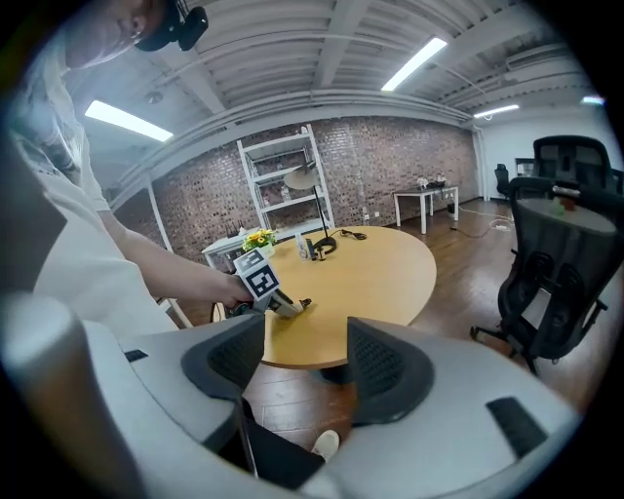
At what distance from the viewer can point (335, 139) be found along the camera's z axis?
7.918 feet

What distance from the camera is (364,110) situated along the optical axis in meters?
2.26

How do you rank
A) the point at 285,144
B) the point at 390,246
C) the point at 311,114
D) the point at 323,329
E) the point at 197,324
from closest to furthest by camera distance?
the point at 323,329 → the point at 390,246 → the point at 197,324 → the point at 285,144 → the point at 311,114

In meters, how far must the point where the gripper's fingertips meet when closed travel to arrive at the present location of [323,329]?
0.27

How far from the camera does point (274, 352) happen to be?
0.29 m

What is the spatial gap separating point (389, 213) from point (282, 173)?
7.839 ft

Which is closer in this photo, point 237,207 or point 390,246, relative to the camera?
point 390,246

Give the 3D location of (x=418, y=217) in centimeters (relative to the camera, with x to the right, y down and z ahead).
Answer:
(267.5, -61.1, 304.4)

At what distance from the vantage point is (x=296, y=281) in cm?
56.5

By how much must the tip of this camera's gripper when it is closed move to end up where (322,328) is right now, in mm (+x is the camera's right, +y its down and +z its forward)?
(41, 154, 217)

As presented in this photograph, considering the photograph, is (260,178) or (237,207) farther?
(237,207)

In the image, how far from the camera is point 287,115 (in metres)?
2.16

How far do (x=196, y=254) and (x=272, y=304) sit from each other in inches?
127.62

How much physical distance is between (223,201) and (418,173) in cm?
425.6

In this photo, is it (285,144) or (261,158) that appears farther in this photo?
(261,158)

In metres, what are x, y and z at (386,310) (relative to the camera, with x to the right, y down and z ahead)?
(0.193, 0.166, 0.318)

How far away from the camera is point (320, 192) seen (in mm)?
2110

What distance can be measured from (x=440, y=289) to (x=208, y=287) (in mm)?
1813

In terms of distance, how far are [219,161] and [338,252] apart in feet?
9.18

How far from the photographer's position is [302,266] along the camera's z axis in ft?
2.20

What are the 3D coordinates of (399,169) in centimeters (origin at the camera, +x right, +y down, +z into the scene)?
(198.1, -161.1, 270.3)

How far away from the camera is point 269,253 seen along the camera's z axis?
90.0 centimetres

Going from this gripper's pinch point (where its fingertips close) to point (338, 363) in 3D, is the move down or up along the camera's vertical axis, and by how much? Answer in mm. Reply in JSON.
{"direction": "down", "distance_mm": 185}

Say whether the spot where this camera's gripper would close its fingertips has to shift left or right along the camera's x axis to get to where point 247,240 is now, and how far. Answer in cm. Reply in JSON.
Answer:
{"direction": "left", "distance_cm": 37.3}

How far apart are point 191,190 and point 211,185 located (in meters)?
0.44

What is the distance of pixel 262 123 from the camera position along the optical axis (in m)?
2.14

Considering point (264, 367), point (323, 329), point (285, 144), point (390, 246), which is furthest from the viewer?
point (285, 144)
